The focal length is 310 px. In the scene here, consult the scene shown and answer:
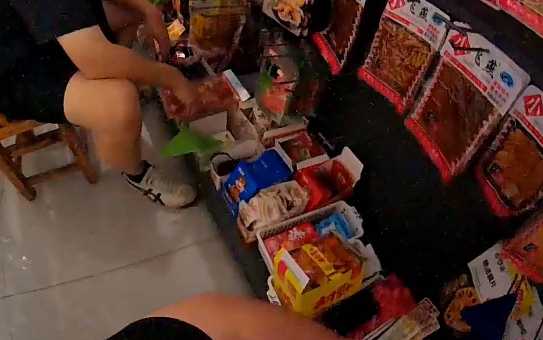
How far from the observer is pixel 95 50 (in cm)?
52.0

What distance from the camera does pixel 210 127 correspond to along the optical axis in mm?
1023

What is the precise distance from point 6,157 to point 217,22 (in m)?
0.923

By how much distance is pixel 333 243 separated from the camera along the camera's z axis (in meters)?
0.684

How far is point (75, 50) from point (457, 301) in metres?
1.041

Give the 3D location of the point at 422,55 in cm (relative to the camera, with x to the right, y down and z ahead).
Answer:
(30.7, -21.7, 52.2)

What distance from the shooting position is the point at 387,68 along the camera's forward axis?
0.606 meters

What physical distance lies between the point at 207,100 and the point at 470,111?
77.1cm

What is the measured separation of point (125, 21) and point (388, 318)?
1.161m

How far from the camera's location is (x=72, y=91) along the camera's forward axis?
54.3 centimetres

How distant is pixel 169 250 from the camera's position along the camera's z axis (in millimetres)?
1238

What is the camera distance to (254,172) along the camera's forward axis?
0.847m

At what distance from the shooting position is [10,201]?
839 millimetres

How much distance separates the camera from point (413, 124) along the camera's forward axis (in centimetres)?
59.2

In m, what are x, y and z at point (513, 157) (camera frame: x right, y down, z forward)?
(0.454, -0.012, 0.435)

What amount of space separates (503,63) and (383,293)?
596mm

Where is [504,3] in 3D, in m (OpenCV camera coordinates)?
(0.368, -0.236, 0.309)
